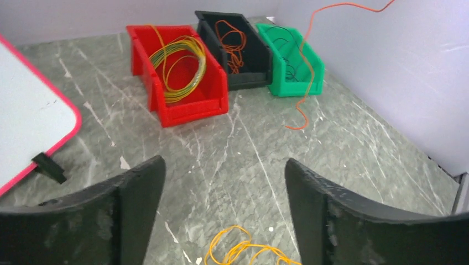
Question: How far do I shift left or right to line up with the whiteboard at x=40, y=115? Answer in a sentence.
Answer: The side-to-side move that centers the gripper on the whiteboard at x=40, y=115 is 21.2 cm left.

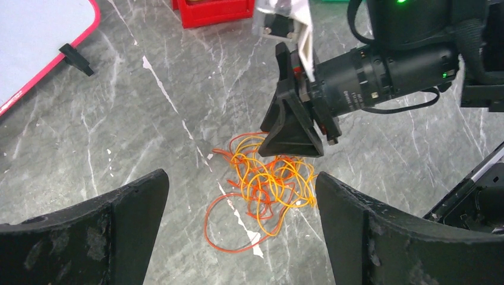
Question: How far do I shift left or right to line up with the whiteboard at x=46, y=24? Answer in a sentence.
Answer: The side-to-side move that centers the gripper on the whiteboard at x=46, y=24 is 22.9 cm left.

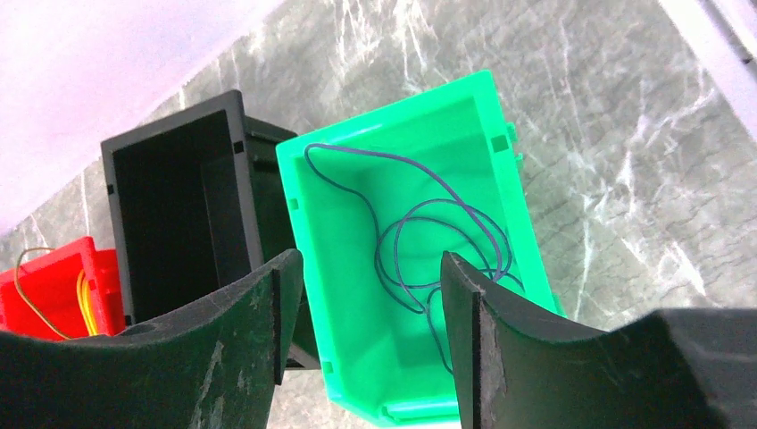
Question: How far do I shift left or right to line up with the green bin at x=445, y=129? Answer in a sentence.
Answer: The side-to-side move that centers the gripper on the green bin at x=445, y=129 is 4.0 cm right.

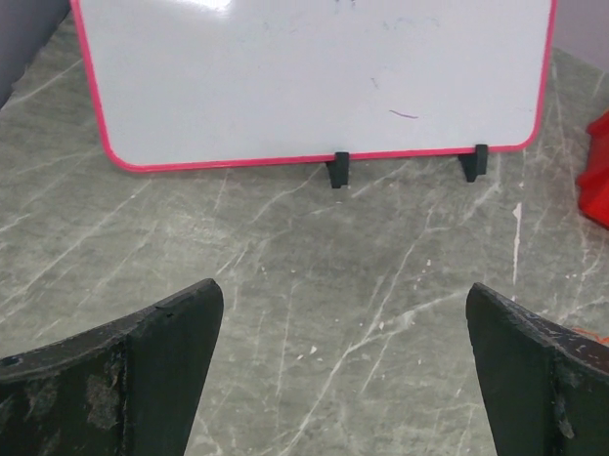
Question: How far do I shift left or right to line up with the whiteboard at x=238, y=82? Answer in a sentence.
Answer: The side-to-side move that centers the gripper on the whiteboard at x=238, y=82 is 10.0 cm left.

